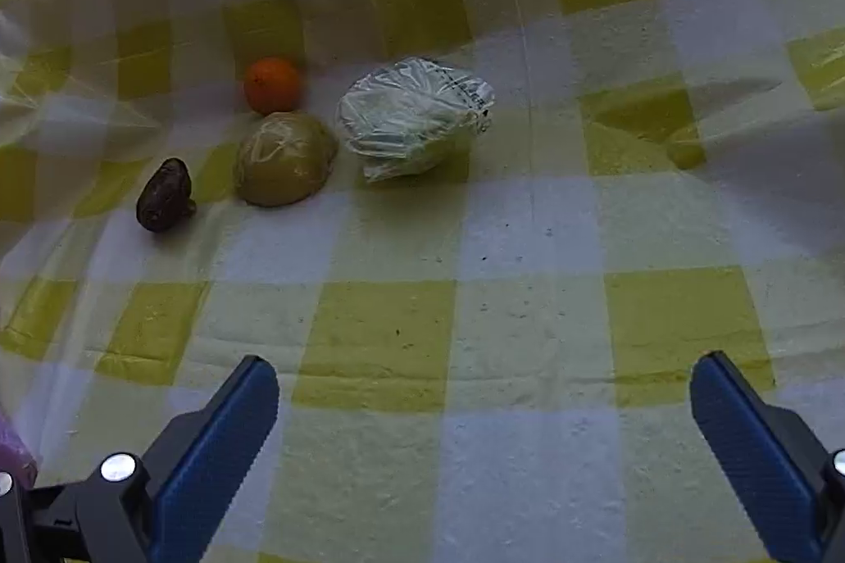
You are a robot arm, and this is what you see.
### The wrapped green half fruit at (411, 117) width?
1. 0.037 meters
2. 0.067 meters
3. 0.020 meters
2.

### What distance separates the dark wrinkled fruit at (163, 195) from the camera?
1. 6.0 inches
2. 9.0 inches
2.

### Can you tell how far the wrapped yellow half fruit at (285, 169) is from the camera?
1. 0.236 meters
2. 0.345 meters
1.

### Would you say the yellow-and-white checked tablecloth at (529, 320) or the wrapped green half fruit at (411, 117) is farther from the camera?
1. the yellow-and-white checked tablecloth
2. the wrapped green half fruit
2.

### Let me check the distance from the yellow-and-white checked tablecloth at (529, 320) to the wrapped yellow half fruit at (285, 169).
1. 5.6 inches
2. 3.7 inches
1.

